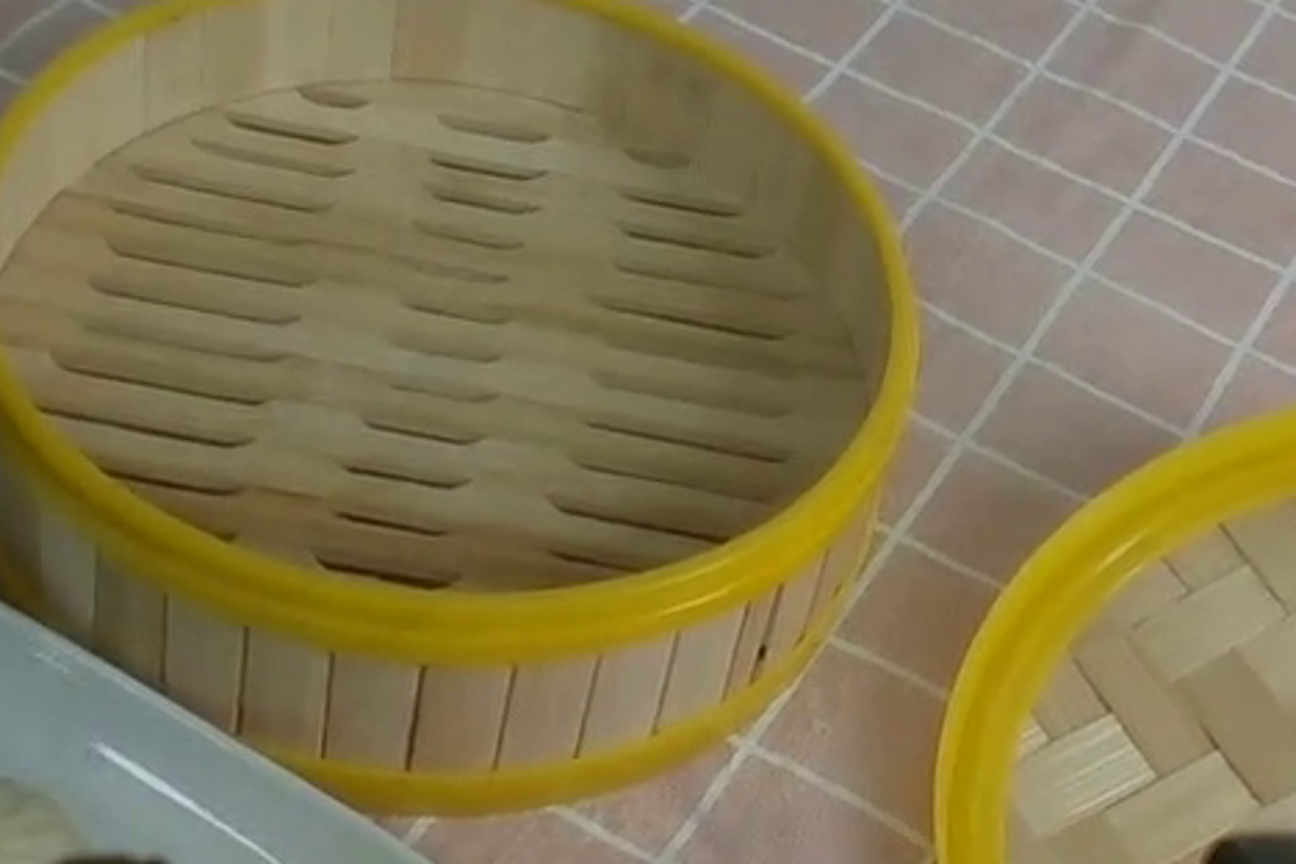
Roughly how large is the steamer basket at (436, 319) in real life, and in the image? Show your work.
True size ≈ 23.0 cm
Edges: (6, 113), (842, 603)
Size in pixels = √((842 − 6)² + (603 − 113)²) = 969 px
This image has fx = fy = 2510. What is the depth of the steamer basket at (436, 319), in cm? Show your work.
Depth = focal length × true size ÷ size in pixels = 2510 × 23.0 ÷ 969 = 59.6 cm
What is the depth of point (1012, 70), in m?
0.768
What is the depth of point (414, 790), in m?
0.543
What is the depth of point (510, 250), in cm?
64.6
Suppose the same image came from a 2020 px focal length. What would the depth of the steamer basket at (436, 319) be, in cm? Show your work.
Depth = focal length × true size ÷ size in pixels = 2020 × 23.0 ÷ 969 = 47.9 cm
